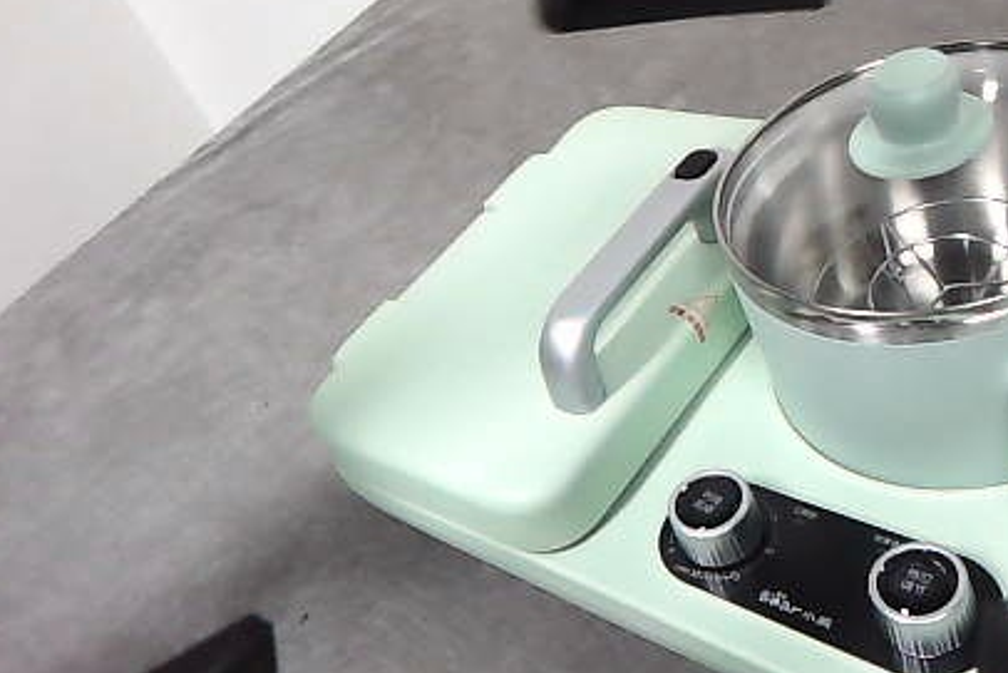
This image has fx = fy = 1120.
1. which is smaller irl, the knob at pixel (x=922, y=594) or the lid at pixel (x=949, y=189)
knob
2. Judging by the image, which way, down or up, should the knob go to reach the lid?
up
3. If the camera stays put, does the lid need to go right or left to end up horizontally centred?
left
